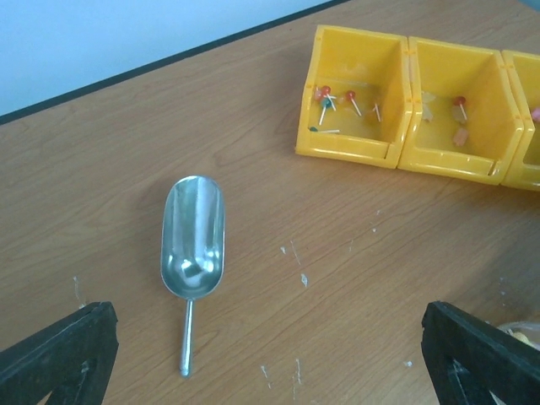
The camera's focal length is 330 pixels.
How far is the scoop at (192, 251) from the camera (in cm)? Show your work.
Real size ~ 18.0 cm
Opposite edges: (187, 376), (195, 177)
Apparent size = sqrt((195 - 187)**2 + (376 - 177)**2) = 199 px
Distance from the camera = focal length * real size / apparent size = 330 * 18.0 / 199 = 29.8 cm
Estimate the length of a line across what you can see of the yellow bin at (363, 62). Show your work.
Real size ~ 12.1 cm
Opposite edges: (304, 88), (412, 104)
Apparent size = sqrt((412 - 304)**2 + (104 - 88)**2) = 109 px
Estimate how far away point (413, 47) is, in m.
0.42
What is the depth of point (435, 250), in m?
0.36
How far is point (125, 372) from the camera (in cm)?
29.1
